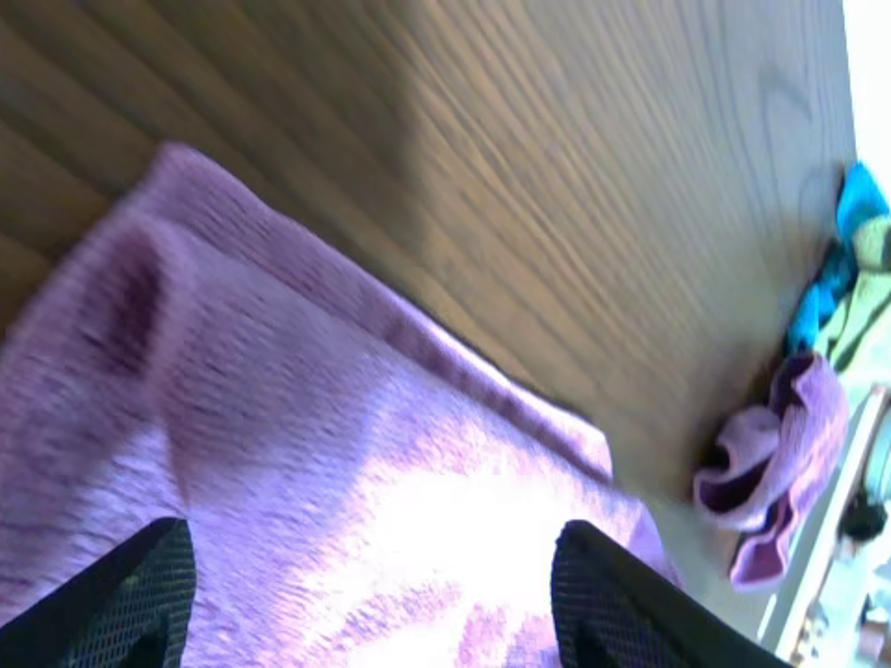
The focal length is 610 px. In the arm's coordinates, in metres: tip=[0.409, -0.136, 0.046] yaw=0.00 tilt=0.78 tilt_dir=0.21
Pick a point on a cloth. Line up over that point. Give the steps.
Cloth: pixel (223, 388)
Spot straight below the gripper: (204, 441)
Gap right in the picture ≈ 0.005 m
Gap up in the picture ≈ 0.011 m
Picture right, in the arm's axes = (cos(yaw), sin(yaw)) = (cos(0.00), sin(0.00)) = (1.000, 0.000)
Picture up, in the arm's axes = (-sin(yaw), cos(yaw)) = (0.000, 1.000)
Move = gap right × picture right + gap up × picture up = 0.005 × (1.000, 0.000) + 0.011 × (0.000, 1.000) = (0.005, 0.011) m
Goal = tip + move = (0.409, -0.136) + (0.005, 0.011) = (0.414, -0.125) m
Length of the move = √(0.005² + 0.011²) = 0.012 m
Lined up already (within 0.02 m)? 0.012 < 0.02, so yes
